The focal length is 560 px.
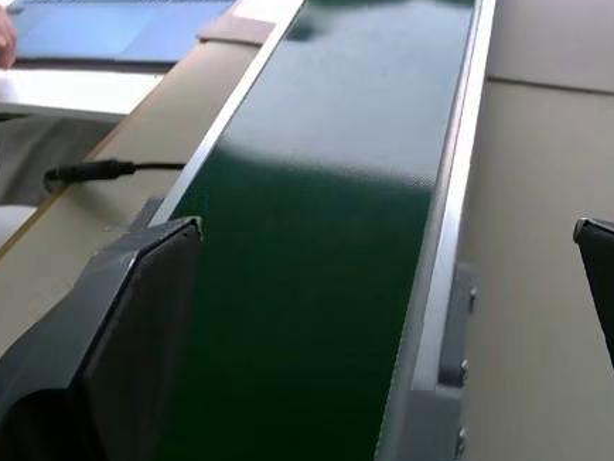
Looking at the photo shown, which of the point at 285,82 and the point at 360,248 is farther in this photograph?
the point at 285,82

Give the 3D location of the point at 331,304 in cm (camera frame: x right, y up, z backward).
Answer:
(0.7, -2.0, -15.4)

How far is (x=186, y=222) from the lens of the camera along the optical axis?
10.0 cm

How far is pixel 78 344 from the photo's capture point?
0.213 ft

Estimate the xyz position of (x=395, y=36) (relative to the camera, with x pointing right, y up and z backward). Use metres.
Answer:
(0.037, 0.082, -0.228)

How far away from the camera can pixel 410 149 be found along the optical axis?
18.6 centimetres

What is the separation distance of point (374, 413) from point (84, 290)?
8.5cm

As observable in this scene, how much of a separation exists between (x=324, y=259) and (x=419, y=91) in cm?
8.2

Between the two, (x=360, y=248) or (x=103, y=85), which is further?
(x=103, y=85)

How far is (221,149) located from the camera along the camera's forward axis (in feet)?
0.66

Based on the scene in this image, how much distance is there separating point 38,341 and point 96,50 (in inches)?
19.30

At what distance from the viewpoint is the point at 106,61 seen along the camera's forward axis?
0.49 metres

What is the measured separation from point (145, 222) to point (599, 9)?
305 mm

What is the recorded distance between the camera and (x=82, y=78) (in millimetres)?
493

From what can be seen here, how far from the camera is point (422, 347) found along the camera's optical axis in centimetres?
13.7

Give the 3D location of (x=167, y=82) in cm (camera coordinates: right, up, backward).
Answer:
(-8.3, 8.8, -33.4)

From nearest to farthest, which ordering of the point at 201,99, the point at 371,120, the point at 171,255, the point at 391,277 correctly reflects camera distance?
1. the point at 171,255
2. the point at 391,277
3. the point at 371,120
4. the point at 201,99

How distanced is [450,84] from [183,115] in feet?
0.53

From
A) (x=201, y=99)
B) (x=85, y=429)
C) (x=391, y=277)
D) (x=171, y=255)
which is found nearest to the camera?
(x=85, y=429)

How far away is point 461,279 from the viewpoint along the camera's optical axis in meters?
0.15

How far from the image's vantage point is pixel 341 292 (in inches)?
6.15

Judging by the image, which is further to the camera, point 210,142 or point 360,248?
point 210,142

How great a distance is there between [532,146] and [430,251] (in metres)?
0.13
